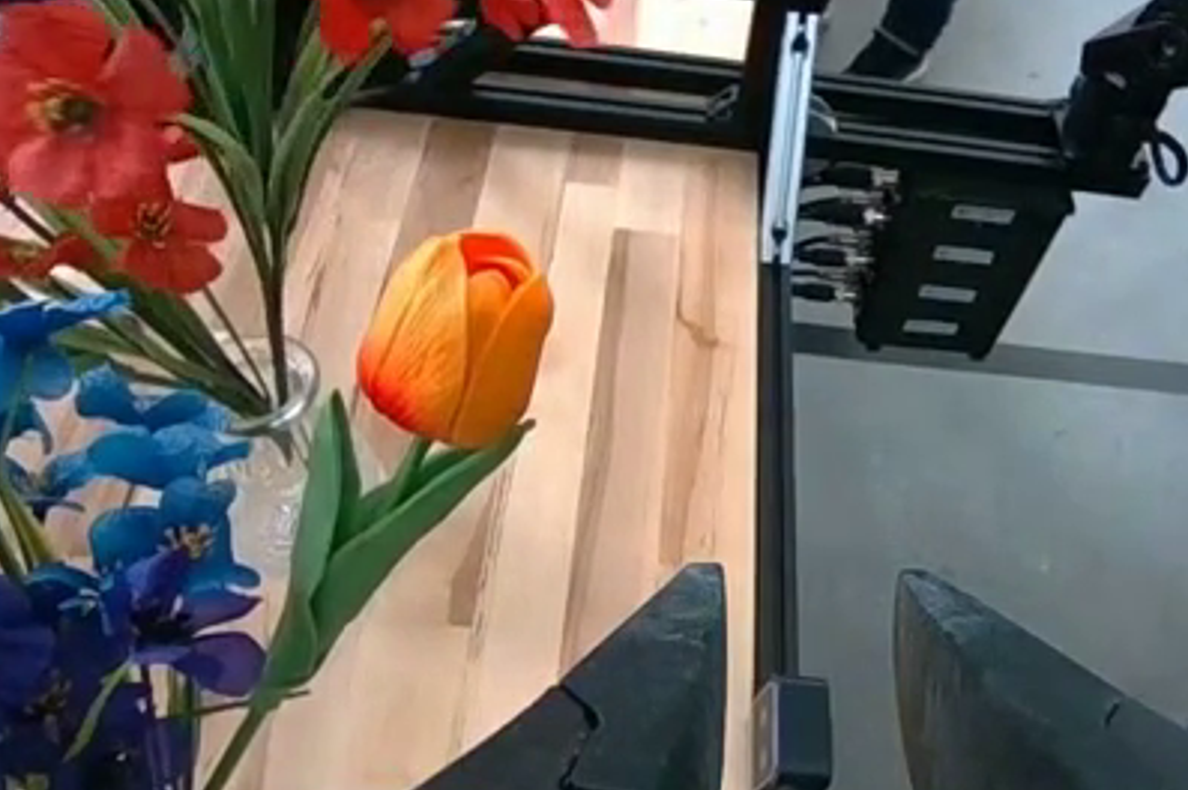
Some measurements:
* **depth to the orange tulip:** 17.9cm
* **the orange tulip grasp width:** 3.1cm
